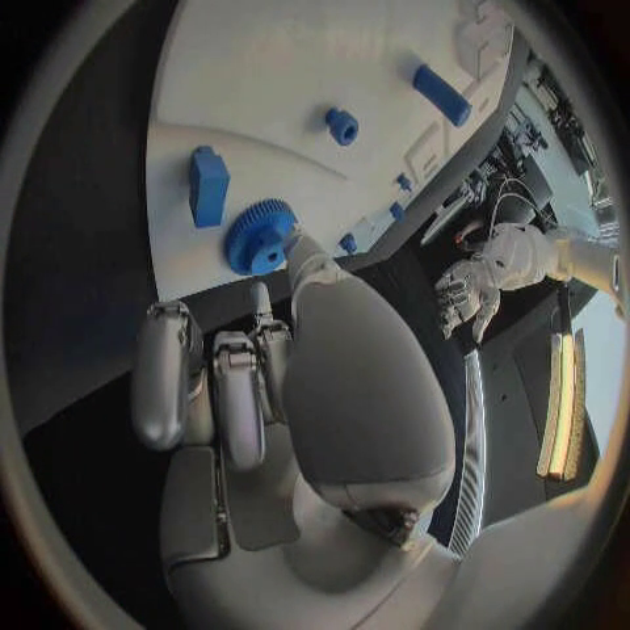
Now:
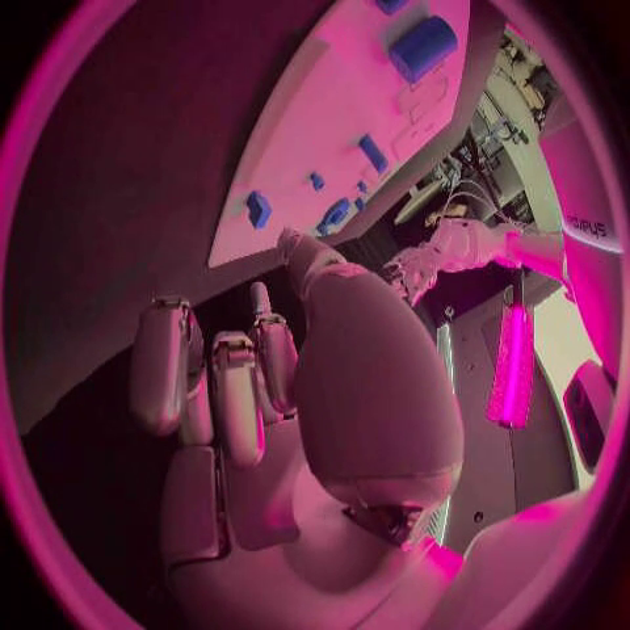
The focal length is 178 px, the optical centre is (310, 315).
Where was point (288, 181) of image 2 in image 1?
[273, 120]
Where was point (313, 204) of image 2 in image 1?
[333, 199]
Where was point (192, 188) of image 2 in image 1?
[73, 159]
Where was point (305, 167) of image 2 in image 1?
[312, 89]
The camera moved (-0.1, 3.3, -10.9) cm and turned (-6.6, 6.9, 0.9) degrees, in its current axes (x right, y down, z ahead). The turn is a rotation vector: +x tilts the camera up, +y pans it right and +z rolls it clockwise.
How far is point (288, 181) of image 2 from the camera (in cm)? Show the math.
Match in image 1: (273, 120)
Lens distortion: too large to triangulate
Depth by eye ≈ 15.8 cm
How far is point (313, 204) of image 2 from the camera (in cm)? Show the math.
Match in image 1: (333, 199)
Lens distortion: too large to triangulate
Depth by eye ≈ 25.3 cm
